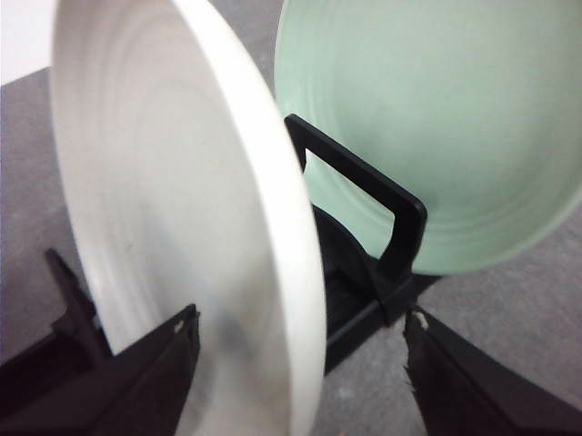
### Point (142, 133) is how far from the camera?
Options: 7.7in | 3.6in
7.7in

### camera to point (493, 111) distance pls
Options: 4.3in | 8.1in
8.1in

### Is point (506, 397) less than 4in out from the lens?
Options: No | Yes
Yes

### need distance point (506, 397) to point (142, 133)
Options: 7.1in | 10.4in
7.1in

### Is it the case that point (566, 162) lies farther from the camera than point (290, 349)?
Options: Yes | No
Yes

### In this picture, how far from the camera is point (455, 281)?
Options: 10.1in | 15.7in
10.1in

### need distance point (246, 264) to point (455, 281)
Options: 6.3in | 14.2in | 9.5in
6.3in

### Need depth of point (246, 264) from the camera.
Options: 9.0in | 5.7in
5.7in

